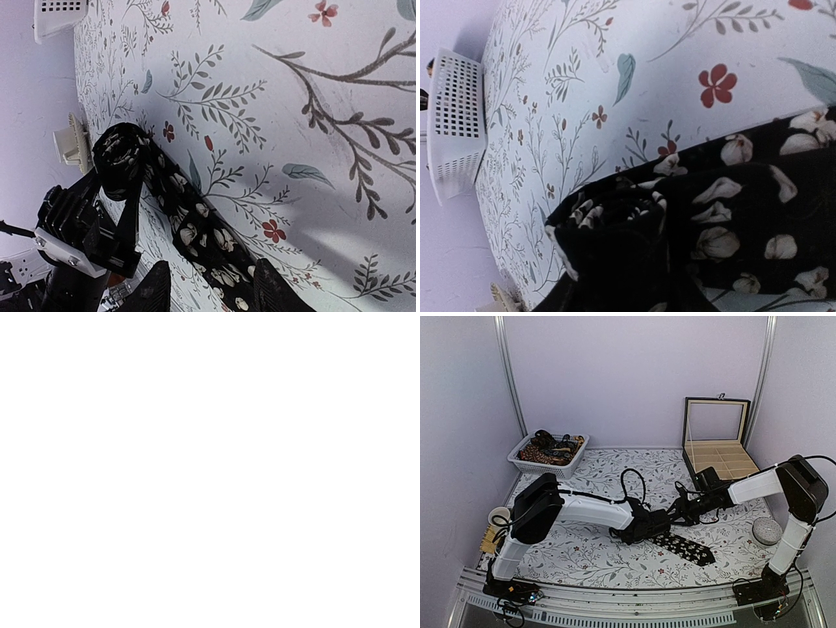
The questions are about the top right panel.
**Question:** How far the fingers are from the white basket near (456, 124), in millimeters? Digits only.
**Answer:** 342

